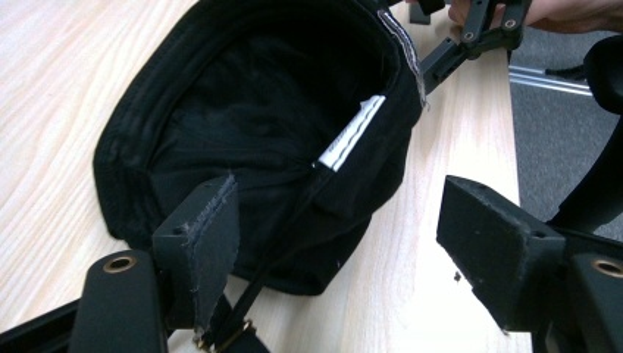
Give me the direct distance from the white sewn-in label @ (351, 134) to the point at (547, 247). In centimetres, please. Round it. about 8 centimetres
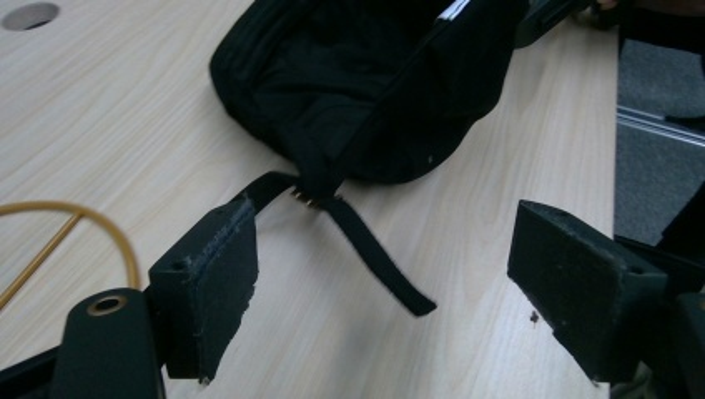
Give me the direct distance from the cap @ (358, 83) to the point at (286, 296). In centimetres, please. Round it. about 17 centimetres
